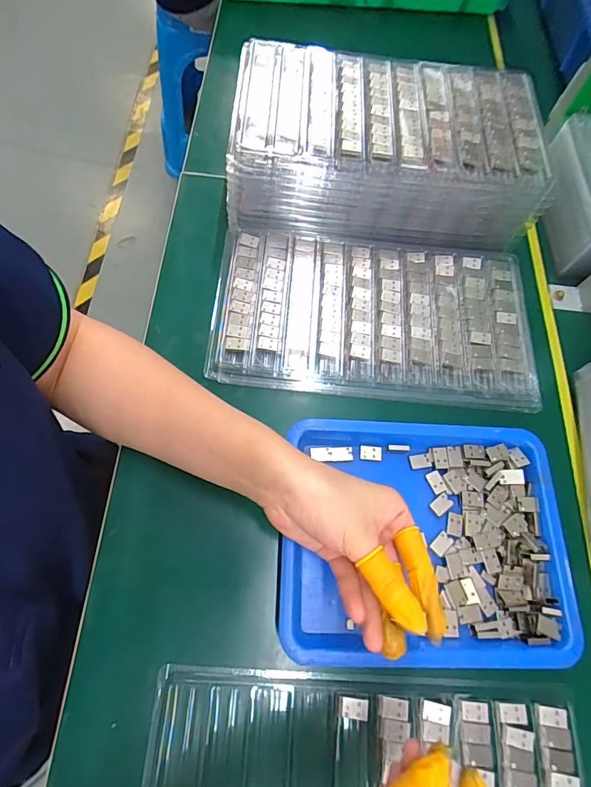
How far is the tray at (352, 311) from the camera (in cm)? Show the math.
Endpoints: (213, 307), (530, 336)
Real size ≈ 30.4 cm
Size in pixels = √((530 − 213)² + (336 − 307)²) = 318 px
Focal length ≈ 420 px
Distance from the camera = focal length × real size / size in pixels = 420 × 30.4 / 318 = 40.2 cm
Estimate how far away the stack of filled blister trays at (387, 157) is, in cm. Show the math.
Endpoints: (228, 130), (549, 165)
Real size ≈ 32.5 cm
Size in pixels = √((549 − 228)² + (165 − 130)²) = 323 px
Distance from the camera = focal length × real size / size in pixels = 420 × 32.5 / 323 = 42.3 cm
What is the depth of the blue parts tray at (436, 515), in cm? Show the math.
Endpoints: (280, 545), (566, 545)
Real size ≈ 22.1 cm
Size in pixels = 566 − 280 = 286 px
Distance from the camera = focal length × real size / size in pixels = 420 × 22.1 / 286 = 32.5 cm
